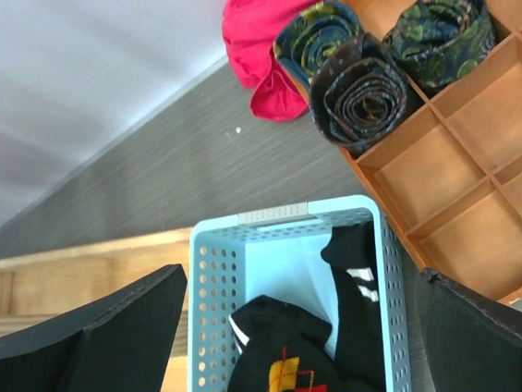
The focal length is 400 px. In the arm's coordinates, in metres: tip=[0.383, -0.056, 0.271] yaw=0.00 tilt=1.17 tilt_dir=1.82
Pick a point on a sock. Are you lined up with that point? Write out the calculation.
Sock: at (347, 253)
Where the gripper would land if lowered vertically: (440, 300)
Error right in the picture ≈ -0.066 m
Error up in the picture ≈ 0.040 m
Picture right, in the arm's axes = (cos(yaw), sin(yaw)) = (cos(0.00), sin(0.00)) = (1.000, 0.000)
Picture up, in the arm's axes = (-sin(yaw), cos(yaw)) = (0.000, 1.000)
Move = error right × picture right + error up × picture up = -0.066 × (1.000, 0.000) + 0.040 × (0.000, 1.000) = (-0.066, 0.040) m
New position = tip + move = (0.383, -0.056) + (-0.066, 0.040) = (0.317, -0.016) m
Distance to move = √((-0.066)² + 0.040²) = 0.077 m
Lined up (within 0.02 m)? 0.077 ≥ 0.02, so no
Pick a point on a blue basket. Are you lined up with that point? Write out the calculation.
Blue basket: at (255, 249)
Where the gripper would land if lowered vertically: (440, 300)
Error right in the picture ≈ -0.207 m
Error up in the picture ≈ 0.064 m
Picture right, in the arm's axes = (cos(yaw), sin(yaw)) = (cos(0.00), sin(0.00)) = (1.000, 0.000)
Picture up, in the arm's axes = (-sin(yaw), cos(yaw)) = (0.000, 1.000)
Move = error right × picture right + error up × picture up = -0.207 × (1.000, 0.000) + 0.064 × (0.000, 1.000) = (-0.207, 0.064) m
New position = tip + move = (0.383, -0.056) + (-0.207, 0.064) = (0.176, 0.008) m
Distance to move = √((-0.207)² + 0.064²) = 0.217 m
Lined up (within 0.02 m)? 0.217 ≥ 0.02, so no
